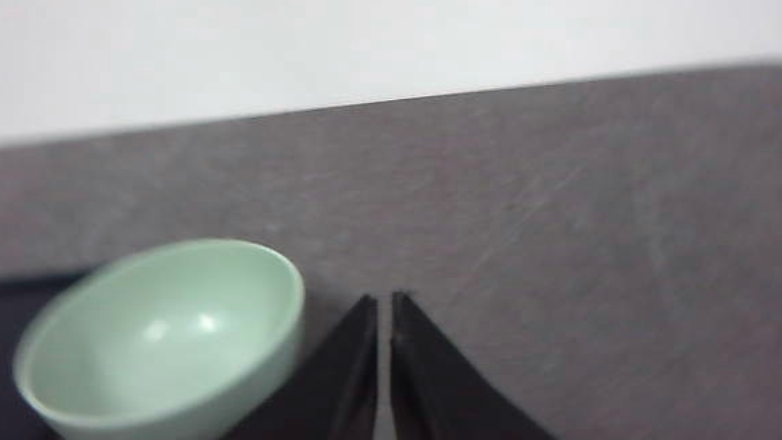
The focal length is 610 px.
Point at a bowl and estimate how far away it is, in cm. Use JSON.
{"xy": [164, 345], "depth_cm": 37.3}
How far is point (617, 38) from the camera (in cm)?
71.7
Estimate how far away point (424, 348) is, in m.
0.099
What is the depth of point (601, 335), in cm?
33.4
